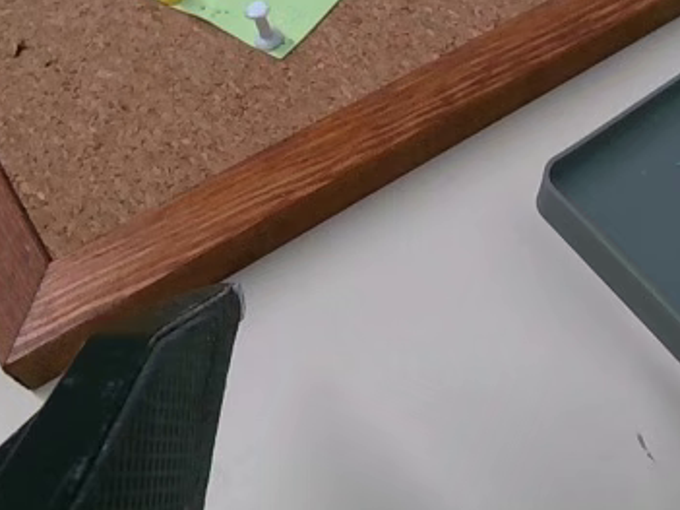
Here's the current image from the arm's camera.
A string stretched from the point at (493,361) to the point at (593,223) would measure 5 centimeters.
The picture puts the tray at (673,192) at a depth of 20 centimeters.
The depth of the point at (171,293) is 19 centimeters.
From the lens, the point at (531,419) is about 18 centimeters away.
The point at (657,334) and the tray at (673,192) are 4 centimeters apart.
Relative to the camera, the point at (657,334) sits at a depth of 18 centimeters.
The range from the camera to the point at (493,361) is 18 centimeters.
The point at (361,167) sits 19 centimeters from the camera.
